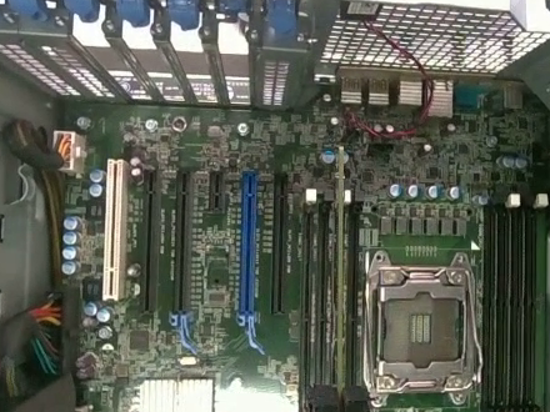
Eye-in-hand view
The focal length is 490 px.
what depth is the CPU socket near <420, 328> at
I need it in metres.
About 0.325 metres.
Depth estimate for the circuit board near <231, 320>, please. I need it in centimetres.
The camera is 31.4 centimetres from the circuit board near <231, 320>.
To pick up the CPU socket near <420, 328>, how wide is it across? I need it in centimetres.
Close to 7.6 centimetres.
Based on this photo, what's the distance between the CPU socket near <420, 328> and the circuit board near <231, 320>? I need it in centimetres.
About 12.3 centimetres, straight-line.
